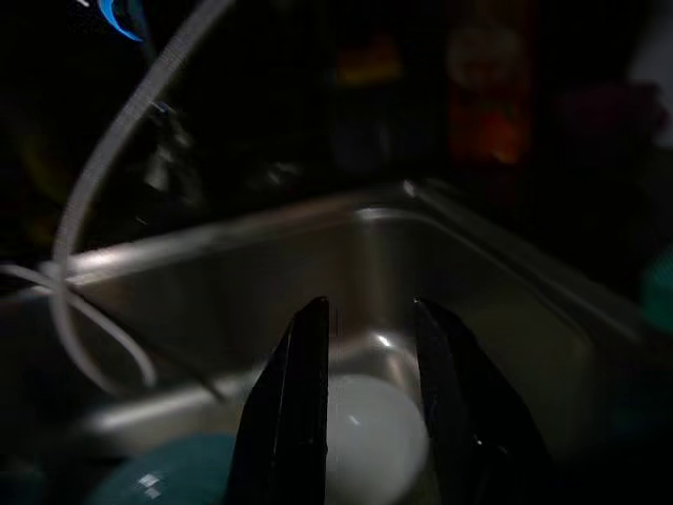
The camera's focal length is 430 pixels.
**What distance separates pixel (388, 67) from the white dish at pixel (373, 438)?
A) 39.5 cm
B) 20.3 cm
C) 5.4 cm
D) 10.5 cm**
A) 39.5 cm

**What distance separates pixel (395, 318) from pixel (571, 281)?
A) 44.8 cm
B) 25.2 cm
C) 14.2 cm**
B) 25.2 cm

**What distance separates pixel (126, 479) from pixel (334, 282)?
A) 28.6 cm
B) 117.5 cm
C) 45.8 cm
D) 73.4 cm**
A) 28.6 cm

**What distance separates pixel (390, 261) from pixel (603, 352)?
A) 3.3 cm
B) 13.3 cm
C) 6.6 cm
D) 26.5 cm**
D) 26.5 cm

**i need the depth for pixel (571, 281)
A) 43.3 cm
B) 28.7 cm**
B) 28.7 cm

